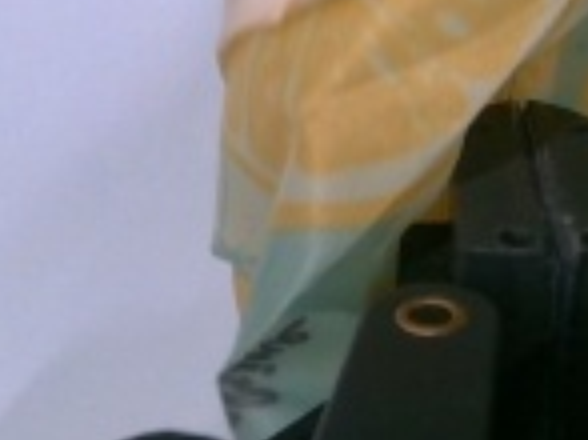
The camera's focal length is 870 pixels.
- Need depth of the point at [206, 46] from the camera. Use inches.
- 7.4 inches
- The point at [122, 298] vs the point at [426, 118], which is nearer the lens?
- The point at [426, 118]
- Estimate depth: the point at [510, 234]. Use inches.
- 3.2 inches
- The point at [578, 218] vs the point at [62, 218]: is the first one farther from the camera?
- No
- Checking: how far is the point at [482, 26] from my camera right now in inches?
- 3.2 inches
